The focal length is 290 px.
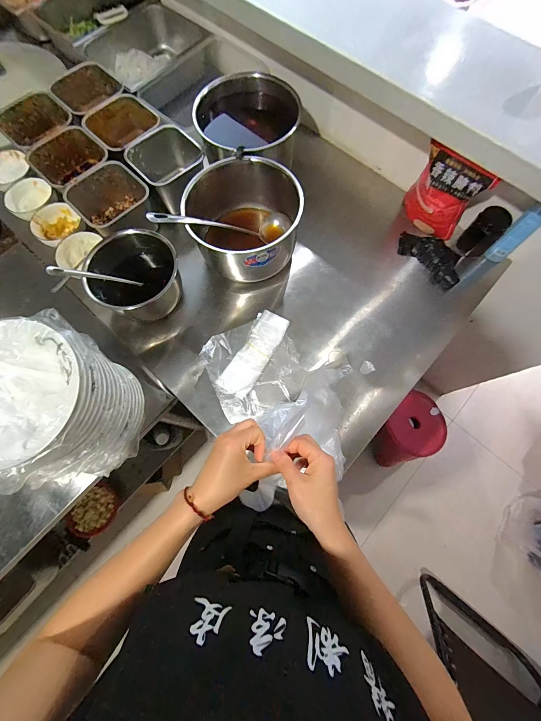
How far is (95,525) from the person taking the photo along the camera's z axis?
1.101m

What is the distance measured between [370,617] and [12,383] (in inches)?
21.47

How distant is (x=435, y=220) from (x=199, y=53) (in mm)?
888

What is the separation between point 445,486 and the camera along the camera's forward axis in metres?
1.441

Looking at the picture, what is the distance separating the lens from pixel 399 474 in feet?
4.738

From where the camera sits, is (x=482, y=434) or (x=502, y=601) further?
(x=482, y=434)

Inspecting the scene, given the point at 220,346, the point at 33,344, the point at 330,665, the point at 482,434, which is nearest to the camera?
the point at 330,665

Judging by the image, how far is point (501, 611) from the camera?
52.97 inches

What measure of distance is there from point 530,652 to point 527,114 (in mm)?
2089

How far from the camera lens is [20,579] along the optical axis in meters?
0.981

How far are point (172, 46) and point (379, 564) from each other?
2.245 m

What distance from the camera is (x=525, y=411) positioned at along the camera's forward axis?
1.578 meters

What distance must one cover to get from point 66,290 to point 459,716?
93.7 cm

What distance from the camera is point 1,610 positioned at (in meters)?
0.939

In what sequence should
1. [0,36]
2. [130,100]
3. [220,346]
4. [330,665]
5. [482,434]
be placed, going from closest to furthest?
[330,665] < [220,346] < [130,100] < [0,36] < [482,434]

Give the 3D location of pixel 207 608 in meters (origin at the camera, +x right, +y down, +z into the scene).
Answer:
(-0.056, 0.223, 0.263)

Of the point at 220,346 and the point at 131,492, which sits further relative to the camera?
the point at 131,492

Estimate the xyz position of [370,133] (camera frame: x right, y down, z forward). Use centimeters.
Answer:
(29.6, -66.7, 85.3)

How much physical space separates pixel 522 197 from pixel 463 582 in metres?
1.609

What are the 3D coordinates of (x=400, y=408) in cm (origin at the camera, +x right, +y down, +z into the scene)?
(55.8, 20.5, 124.7)

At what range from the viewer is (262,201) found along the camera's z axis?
0.701 meters

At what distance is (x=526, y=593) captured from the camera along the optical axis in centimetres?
137.2
